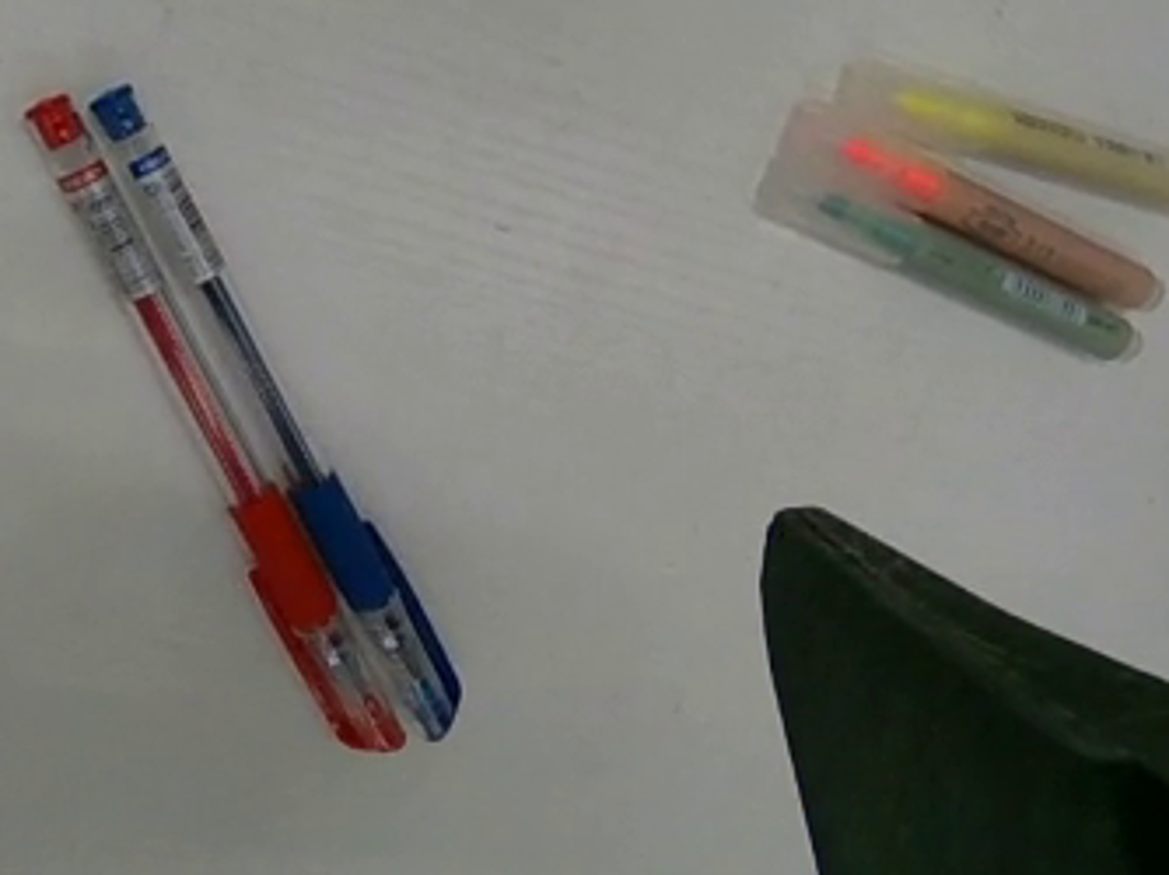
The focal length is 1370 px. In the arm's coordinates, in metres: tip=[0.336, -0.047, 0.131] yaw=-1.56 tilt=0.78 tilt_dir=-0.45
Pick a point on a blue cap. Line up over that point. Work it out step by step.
Blue cap: at (113, 106)
Where the gripper would land: (113, 348)
Error right in the picture ≈ -0.001 m
Error up in the picture ≈ 0.043 m
Picture right, in the arm's axes = (cos(yaw), sin(yaw)) = (cos(-1.56), sin(-1.56)) = (0.011, -1.000)
Picture up, in the arm's axes = (-sin(yaw), cos(yaw)) = (1.000, 0.011)
Move = error right · picture right + error up · picture up = -0.001 · (0.011, -1.000) + 0.043 · (1.000, 0.011) = (0.043, 0.001) m
Goal = tip + move = (0.336, -0.047) + (0.043, 0.001) = (0.379, -0.046) m
Length of the move = √(0.043² + 0.001²) = 0.043 m
Lined up to begin with (within 0.02 m)? 0.043 ≥ 0.02, so no
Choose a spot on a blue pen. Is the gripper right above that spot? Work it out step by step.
Blue pen: at (372, 579)
Where the gripper would land: (113, 348)
Error right in the picture ≈ 0.047 m
Error up in the picture ≈ -0.050 m
Picture right, in the arm's axes = (cos(yaw), sin(yaw)) = (cos(-1.56), sin(-1.56)) = (0.011, -1.000)
Picture up, in the arm's axes = (-sin(yaw), cos(yaw)) = (1.000, 0.011)
Move = error right · picture right + error up · picture up = 0.047 · (0.011, -1.000) + (-0.050) · (1.000, 0.011) = (-0.049, -0.048) m
Goal = tip + move = (0.336, -0.047) + (-0.049, -0.048) = (0.287, -0.095) m
Length of the move = √((-0.049)² + (-0.048)²) = 0.069 m
Lined up (within 0.02 m)? 0.069 ≥ 0.02, so no
